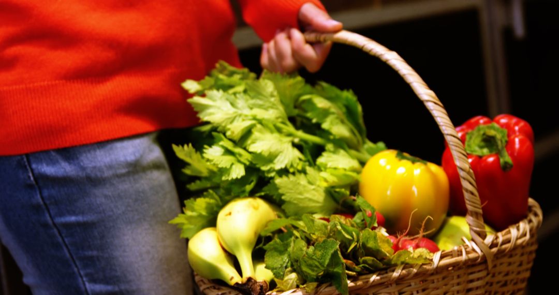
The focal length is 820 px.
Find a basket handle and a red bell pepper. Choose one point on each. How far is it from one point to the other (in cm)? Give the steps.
Basket handle: at (439, 117), depth ≈ 76.1 cm
Red bell pepper: at (495, 168), depth ≈ 83.5 cm
Gap in the image plane ≈ 8.7 cm
Depth gap = 83.5 - 76.1 = 7.4 cm
Straight-line distance = √(gap in the image plane² + depth gap²) = √(8.7² + 7.4²) = 11.4 cm
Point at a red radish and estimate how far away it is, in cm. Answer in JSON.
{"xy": [413, 241], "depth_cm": 78.0}
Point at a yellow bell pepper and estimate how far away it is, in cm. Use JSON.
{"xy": [406, 191], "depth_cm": 81.9}
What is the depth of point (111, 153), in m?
0.811
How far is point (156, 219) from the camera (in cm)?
83.3
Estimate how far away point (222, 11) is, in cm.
89.9
